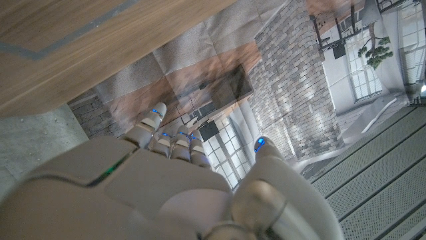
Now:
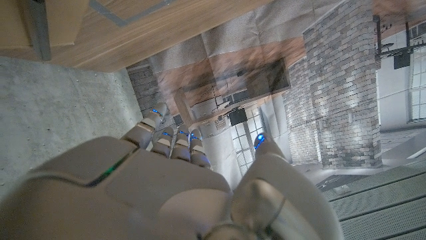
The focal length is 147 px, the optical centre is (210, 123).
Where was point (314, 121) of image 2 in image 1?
[281, 118]
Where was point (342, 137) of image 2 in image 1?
[308, 128]
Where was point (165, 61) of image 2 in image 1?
[116, 88]
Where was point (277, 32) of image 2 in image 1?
[231, 40]
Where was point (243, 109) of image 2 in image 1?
[212, 121]
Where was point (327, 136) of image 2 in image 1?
[295, 130]
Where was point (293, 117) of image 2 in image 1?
[262, 118]
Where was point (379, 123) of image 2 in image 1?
[334, 107]
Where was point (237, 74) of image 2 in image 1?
[200, 87]
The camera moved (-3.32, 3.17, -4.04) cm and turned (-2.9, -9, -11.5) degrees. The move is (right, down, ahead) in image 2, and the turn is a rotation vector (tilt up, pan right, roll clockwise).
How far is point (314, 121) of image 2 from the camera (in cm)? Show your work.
Match in image 1: (281, 118)
Lens distortion: small
Without the rotation = (281, 118) rotated by (2.9, 9, 11.5) degrees = (312, 128)
Parallax in y = 128 - 121 = 7 px, too small to triangulate
Depth ≈ 65.5 cm
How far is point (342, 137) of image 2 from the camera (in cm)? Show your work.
Match in image 1: (308, 128)
Lens distortion: small
Without the rotation = (308, 128) rotated by (2.9, 9, 11.5) degrees = (342, 145)
Parallax in y = 145 - 137 = 8 px, too small to triangulate
Depth ≈ 67.1 cm
